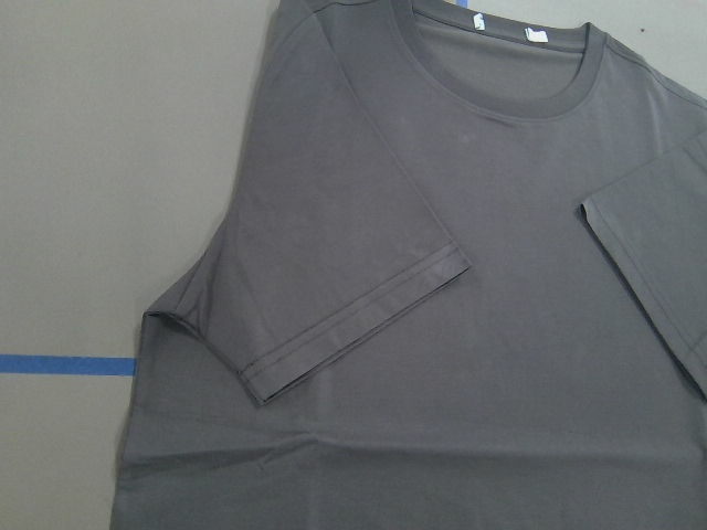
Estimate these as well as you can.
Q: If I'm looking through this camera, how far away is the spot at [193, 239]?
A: 32.6 centimetres
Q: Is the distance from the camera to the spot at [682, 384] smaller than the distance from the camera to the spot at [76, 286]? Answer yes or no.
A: no
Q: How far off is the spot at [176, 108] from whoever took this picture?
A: 34.9 centimetres
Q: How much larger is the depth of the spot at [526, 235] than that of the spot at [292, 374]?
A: 7.2 centimetres
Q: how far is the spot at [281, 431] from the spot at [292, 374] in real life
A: 3.3 centimetres
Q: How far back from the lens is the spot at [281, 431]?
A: 30.2 centimetres
